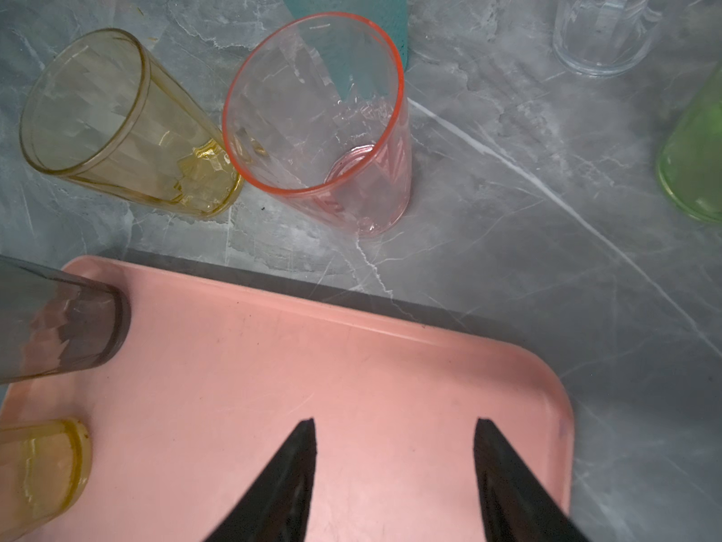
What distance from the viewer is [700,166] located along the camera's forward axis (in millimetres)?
128

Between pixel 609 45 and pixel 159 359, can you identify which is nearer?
pixel 609 45

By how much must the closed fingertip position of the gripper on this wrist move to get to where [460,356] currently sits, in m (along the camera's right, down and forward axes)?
(0.050, -0.002, 0.078)

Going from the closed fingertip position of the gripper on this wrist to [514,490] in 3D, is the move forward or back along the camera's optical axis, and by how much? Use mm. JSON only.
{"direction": "back", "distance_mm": 31}

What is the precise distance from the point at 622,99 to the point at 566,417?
0.184 metres

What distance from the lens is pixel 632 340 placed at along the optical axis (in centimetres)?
15.1

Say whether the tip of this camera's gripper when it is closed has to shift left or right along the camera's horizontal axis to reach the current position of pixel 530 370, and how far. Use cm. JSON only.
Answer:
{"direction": "right", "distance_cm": 8.3}

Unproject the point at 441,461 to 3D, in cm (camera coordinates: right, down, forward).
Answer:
(4.5, 9.8, 16.7)

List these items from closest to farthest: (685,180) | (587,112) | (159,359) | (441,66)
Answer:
(685,180) → (587,112) → (441,66) → (159,359)

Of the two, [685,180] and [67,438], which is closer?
[685,180]

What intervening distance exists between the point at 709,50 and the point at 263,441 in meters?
0.360

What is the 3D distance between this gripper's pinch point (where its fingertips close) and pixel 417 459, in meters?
0.094

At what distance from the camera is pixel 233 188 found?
243 mm

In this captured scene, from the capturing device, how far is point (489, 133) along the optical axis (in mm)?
196

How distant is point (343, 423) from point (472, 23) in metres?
0.278

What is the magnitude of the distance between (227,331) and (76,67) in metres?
0.171

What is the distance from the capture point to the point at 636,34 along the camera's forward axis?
0.178 meters

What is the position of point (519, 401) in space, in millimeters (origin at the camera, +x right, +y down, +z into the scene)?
(86, 66, 160)

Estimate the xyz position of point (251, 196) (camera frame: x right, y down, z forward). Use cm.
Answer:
(-8.4, -5.5, 24.6)

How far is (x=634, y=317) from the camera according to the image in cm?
15.2

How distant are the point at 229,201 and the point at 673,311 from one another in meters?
0.293

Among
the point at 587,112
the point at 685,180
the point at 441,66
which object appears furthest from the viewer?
the point at 441,66

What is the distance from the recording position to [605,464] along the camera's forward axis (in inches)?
5.72

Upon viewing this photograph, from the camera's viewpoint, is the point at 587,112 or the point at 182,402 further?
the point at 182,402

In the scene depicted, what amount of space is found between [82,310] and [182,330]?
6.0cm

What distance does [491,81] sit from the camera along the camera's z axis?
20.3 cm

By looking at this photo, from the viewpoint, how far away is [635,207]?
0.161 metres
